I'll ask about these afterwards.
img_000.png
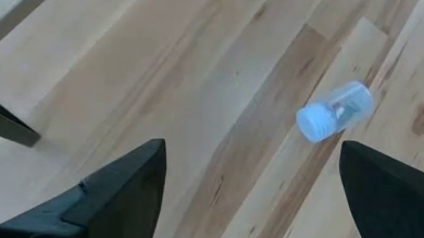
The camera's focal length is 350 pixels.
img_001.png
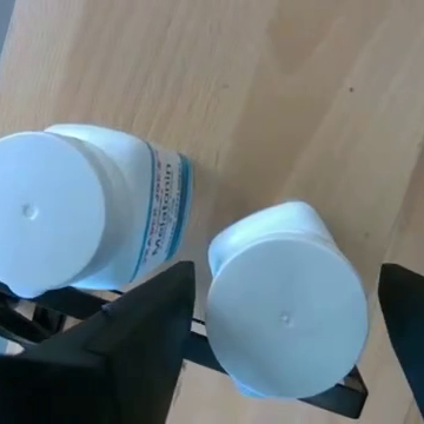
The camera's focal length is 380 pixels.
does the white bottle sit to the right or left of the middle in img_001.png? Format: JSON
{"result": "left"}
